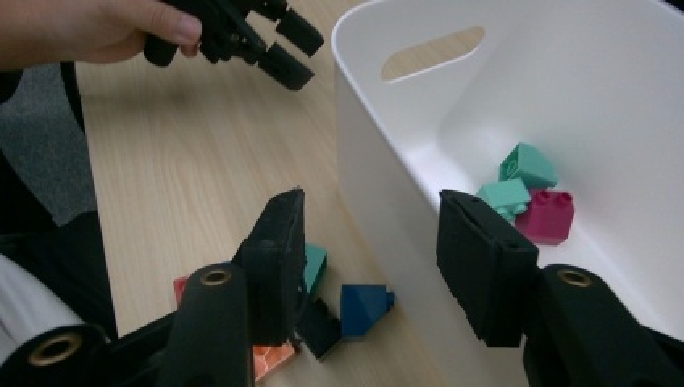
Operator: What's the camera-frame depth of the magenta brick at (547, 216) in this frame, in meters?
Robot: 0.252 meters
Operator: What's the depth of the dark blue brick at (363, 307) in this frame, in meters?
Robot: 0.220 meters
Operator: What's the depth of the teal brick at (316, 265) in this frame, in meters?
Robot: 0.233 meters
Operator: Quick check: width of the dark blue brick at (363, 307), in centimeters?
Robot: 3.0 centimeters
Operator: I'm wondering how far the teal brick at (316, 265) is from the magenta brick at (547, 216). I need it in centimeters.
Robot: 16.9 centimeters
